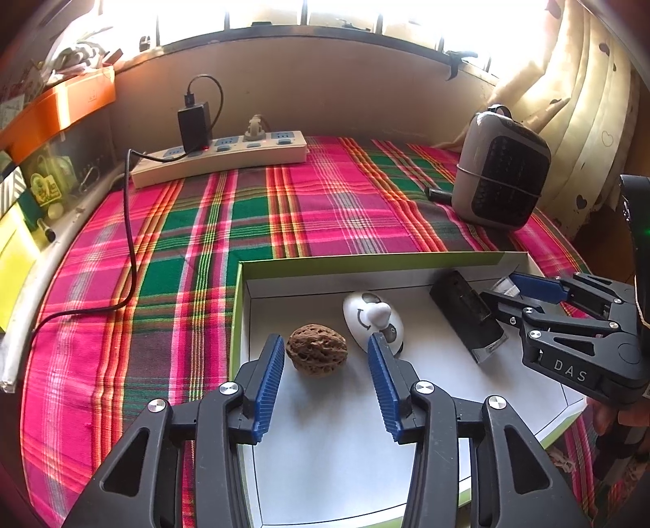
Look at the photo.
[request] What is the depth value of point (448,193)?
[reply] Roughly 277 mm from the viewpoint.
[request] What's the 3D distance point (437,257) to point (346,203)?
[reply] I get 121 mm.
[request] What's the depth of point (173,99) in this frame?
[reply] It's about 312 mm away.
[request] Less than 60 mm between the lens and point (137,362)?
[reply] no
[request] How far from the camera would you say point (437,257) is?
[reply] It's roughly 160 mm from the lens.
[request] Find the depth of point (289,474).
[reply] It's 96 mm away.
[request] Am I right that point (505,340) is closer to the camera than point (346,203), or not?
[reply] yes
